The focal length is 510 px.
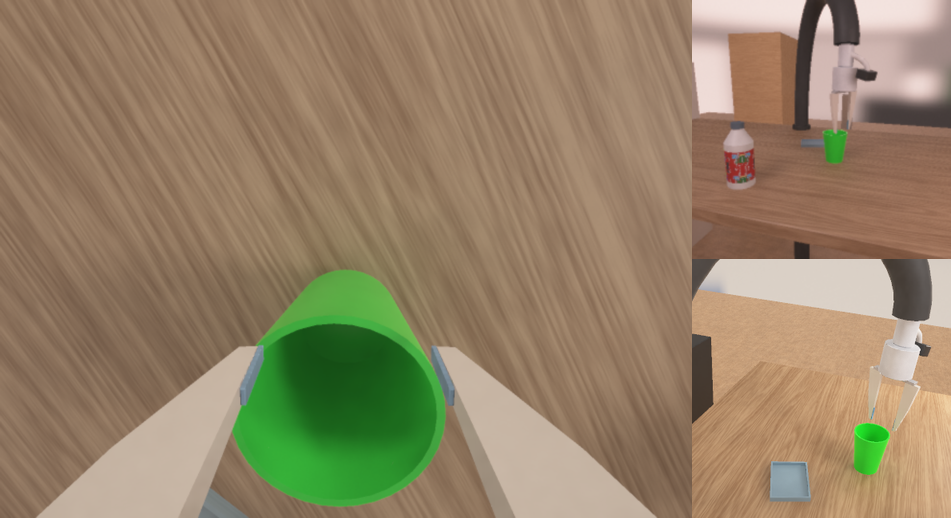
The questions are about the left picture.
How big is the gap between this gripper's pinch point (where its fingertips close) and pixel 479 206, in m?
0.121

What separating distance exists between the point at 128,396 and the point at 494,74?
25.0cm

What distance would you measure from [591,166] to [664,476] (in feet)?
0.590

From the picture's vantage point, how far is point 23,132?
0.245 meters

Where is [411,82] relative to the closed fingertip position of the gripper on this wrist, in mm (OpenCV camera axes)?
(30, -110, 72)

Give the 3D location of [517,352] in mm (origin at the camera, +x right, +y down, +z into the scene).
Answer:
(89, 49, 266)

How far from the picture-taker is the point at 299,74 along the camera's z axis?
23.4cm

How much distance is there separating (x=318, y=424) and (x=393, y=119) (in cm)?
14.2

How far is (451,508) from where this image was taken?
0.961 feet

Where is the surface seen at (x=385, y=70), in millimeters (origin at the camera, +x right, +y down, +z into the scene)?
(18, -86, 232)

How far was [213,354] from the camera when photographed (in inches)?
10.74

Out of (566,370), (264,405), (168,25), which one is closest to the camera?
(264,405)

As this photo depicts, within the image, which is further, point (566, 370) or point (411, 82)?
point (566, 370)

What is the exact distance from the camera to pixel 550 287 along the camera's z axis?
25.6cm

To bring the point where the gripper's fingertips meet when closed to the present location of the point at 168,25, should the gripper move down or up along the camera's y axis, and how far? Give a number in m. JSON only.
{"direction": "up", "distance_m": 0.135}

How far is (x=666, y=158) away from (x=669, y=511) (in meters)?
0.199

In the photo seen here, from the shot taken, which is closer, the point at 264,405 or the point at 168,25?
the point at 264,405

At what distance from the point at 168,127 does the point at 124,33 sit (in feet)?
0.147

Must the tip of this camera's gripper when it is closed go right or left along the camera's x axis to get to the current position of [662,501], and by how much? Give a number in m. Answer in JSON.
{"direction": "right", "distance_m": 0.177}

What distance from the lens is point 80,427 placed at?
288 millimetres

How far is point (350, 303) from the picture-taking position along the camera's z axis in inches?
7.29

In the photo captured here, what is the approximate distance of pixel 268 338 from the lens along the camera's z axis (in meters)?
0.171

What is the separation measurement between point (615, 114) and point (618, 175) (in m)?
0.028

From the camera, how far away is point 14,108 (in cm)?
24.3

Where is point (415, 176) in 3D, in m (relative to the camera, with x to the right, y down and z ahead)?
(0.033, -0.039, 0.244)

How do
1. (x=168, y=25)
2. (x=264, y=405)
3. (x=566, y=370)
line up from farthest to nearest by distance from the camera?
(x=566, y=370), (x=168, y=25), (x=264, y=405)
